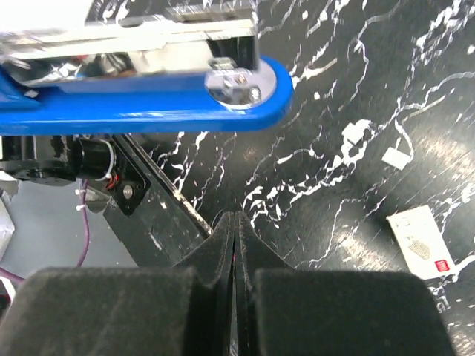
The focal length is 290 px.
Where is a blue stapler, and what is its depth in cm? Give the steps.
Pixel: (183, 68)
Edges: (143, 17), (146, 131)
Size in pixels = √((146 − 143)² + (131 − 17)²) = 114 px
True size ≈ 4.0 cm
Distance from the camera = focal length × true size / size in pixels = 290 × 4.0 / 114 = 10.2 cm
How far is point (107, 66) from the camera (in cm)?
9.8
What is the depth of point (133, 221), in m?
0.44
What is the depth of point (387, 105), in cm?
26.1
